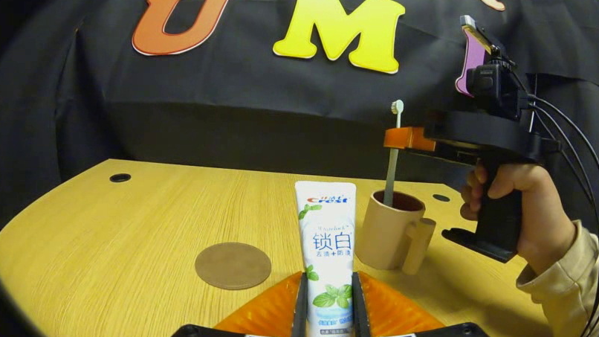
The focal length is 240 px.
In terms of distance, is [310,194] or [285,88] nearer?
[310,194]

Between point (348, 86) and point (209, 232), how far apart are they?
0.509 meters

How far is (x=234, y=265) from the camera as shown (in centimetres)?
23.6

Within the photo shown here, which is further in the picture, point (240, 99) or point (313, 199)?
point (240, 99)

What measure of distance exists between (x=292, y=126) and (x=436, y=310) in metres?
0.529

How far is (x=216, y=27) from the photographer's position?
478 millimetres

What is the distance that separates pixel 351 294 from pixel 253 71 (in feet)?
1.869

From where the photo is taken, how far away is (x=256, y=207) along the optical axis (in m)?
0.395

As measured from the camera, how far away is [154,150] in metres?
0.540

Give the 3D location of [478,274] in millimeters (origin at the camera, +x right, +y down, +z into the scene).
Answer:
(244, 170, 225)

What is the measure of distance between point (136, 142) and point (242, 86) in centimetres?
33.4

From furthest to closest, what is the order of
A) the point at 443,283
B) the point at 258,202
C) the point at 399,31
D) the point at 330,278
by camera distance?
the point at 399,31, the point at 258,202, the point at 443,283, the point at 330,278

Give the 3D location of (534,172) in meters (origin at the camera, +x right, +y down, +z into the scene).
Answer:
(0.158, 0.001, 0.099)

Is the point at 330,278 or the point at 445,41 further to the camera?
the point at 445,41

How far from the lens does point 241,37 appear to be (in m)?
0.503

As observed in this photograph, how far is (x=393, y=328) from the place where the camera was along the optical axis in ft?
0.230

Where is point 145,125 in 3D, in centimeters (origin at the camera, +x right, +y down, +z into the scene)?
(-40.8, -12.9, 51.0)

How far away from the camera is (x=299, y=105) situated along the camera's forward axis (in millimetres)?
571

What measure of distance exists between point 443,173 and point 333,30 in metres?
0.630

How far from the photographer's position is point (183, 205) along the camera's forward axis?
363 mm

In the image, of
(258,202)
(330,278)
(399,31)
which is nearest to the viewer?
(330,278)

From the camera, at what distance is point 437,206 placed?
49.6 cm

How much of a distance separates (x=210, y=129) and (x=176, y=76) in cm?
18.7
